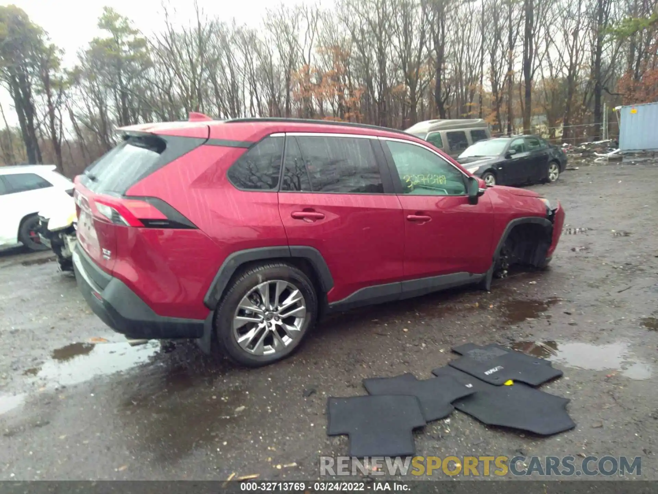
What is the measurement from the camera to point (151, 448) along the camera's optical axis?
275 centimetres

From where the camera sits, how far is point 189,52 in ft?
89.7

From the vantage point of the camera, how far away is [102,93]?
1396 inches

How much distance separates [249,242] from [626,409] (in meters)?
2.74

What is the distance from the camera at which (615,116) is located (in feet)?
87.5

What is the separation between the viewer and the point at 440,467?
253 cm

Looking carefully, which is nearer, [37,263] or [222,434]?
[222,434]

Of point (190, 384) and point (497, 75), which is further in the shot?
point (497, 75)

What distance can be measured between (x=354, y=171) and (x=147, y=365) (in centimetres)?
239

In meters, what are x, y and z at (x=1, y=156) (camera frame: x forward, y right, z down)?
(37.59, -26.61, -7.31)

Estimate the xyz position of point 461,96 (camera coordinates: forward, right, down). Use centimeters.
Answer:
(3625, 1038, -1177)

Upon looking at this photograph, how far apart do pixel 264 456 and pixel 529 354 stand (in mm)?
2316

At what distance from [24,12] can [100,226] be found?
81.7ft

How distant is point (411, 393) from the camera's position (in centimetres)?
320

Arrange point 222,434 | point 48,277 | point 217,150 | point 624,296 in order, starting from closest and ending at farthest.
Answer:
point 222,434, point 217,150, point 624,296, point 48,277

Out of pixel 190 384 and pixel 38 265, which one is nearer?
pixel 190 384

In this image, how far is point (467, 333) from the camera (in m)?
4.21

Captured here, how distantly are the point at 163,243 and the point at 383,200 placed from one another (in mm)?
1914

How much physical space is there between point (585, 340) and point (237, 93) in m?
34.7

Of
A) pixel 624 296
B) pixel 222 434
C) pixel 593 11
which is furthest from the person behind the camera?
pixel 593 11

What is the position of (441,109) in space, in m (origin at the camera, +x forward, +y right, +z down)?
(30.14, 7.33, -8.94)

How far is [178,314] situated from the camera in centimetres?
324

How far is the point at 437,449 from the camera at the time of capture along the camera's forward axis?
2664 millimetres
